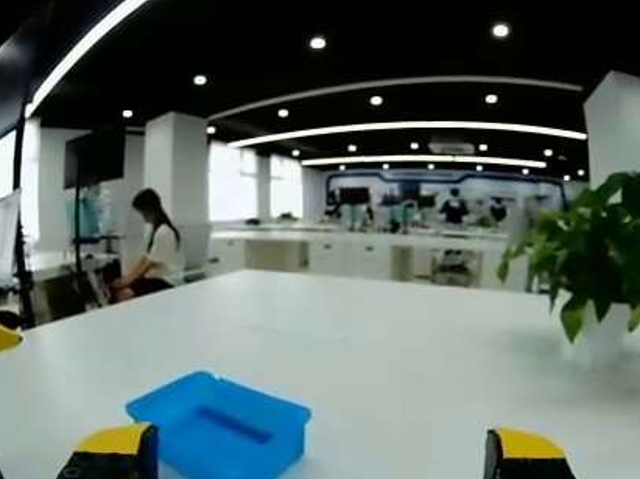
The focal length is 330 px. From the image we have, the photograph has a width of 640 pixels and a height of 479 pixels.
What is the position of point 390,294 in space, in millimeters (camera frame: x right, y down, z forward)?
(215, 167, 978)

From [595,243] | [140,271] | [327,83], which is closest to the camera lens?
[595,243]

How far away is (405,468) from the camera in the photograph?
25.9cm

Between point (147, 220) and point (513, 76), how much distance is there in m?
3.862

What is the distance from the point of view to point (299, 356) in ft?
1.763

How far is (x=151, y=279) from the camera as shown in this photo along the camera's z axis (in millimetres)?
2075

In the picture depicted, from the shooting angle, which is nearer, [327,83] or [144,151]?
[327,83]

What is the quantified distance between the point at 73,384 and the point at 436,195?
5.324 meters

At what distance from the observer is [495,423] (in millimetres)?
313

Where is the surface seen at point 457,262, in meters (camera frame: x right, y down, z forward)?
(1.869, 0.280, 4.203)

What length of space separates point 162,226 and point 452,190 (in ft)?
14.498

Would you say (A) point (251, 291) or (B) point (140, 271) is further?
(B) point (140, 271)

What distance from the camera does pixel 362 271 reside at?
9.462 feet

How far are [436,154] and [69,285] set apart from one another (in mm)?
5274

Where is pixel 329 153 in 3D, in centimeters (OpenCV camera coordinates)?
(15.8, -147.5, 546.0)

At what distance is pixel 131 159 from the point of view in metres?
4.345

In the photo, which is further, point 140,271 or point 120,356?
point 140,271

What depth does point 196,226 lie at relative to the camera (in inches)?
98.46

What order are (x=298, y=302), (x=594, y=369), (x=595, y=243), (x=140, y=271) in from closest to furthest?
(x=595, y=243) < (x=594, y=369) < (x=298, y=302) < (x=140, y=271)

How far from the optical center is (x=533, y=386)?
38.5cm

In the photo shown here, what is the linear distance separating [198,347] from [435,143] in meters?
5.296

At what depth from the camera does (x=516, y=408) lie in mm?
337

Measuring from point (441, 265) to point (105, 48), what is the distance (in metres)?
4.825
